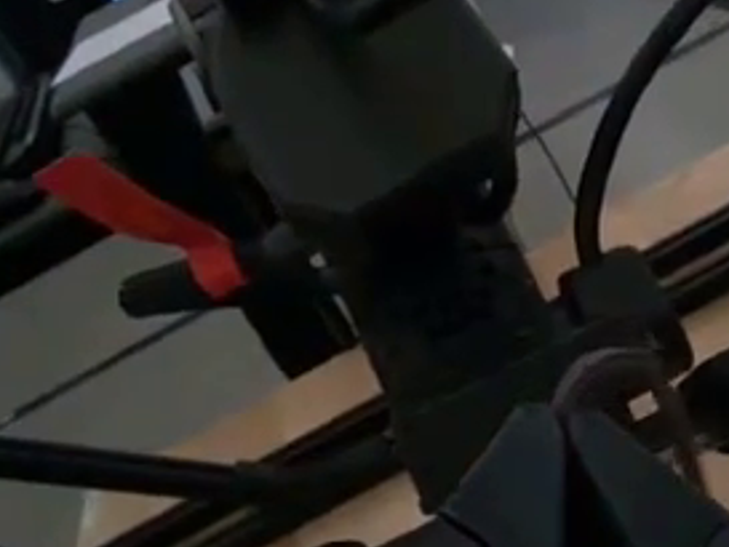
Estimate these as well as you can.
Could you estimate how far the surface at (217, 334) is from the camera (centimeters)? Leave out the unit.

251

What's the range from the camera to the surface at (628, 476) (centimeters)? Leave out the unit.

8

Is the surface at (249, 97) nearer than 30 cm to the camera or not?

Yes

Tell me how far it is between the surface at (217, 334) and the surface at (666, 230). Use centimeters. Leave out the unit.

194

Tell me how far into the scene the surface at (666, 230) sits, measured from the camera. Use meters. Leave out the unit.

0.70

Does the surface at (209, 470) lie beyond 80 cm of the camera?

No

